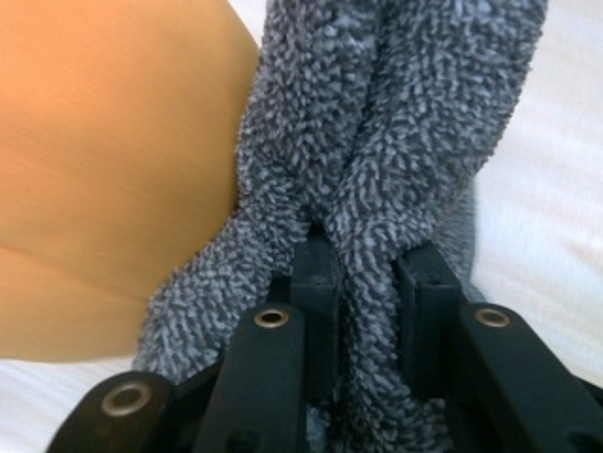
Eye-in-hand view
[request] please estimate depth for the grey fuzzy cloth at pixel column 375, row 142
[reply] 3 inches.
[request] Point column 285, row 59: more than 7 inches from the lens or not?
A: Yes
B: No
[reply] B: No
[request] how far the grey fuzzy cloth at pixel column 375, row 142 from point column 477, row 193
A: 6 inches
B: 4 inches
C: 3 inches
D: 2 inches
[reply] B: 4 inches
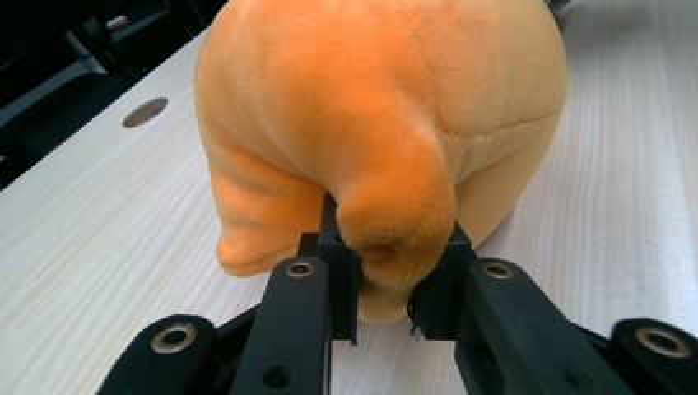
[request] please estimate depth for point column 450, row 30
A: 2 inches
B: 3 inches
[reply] B: 3 inches
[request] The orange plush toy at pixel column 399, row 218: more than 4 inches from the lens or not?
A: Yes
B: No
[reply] B: No
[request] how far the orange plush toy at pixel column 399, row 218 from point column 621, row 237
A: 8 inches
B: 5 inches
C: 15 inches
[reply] B: 5 inches
